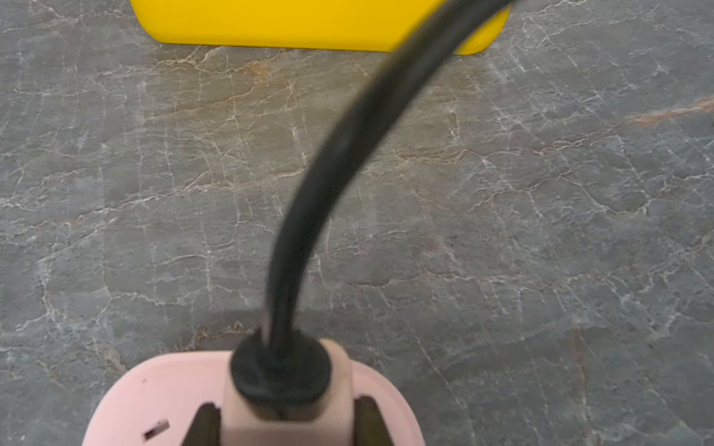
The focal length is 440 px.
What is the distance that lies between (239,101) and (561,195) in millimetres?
147

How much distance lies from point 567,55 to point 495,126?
0.061m

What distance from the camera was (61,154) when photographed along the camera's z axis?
0.189 meters

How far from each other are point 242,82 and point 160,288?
0.107 m

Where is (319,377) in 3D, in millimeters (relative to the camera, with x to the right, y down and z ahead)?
(-7, 25, 79)

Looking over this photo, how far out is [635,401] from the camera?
0.163 meters

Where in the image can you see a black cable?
(321,182)

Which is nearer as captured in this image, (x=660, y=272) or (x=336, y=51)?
(x=660, y=272)

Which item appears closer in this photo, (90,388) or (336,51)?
(90,388)

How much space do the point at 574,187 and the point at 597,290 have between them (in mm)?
41

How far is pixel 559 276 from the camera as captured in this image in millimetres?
180

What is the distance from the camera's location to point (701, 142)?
215 millimetres

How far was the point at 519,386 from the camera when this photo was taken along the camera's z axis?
161mm

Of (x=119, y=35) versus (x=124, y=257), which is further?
(x=119, y=35)

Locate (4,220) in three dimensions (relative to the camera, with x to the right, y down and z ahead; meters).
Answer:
(-0.155, -0.001, 0.171)

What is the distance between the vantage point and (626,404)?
0.162 metres

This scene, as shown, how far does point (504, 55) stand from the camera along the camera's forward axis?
0.234 meters

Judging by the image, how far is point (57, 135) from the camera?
19.3cm
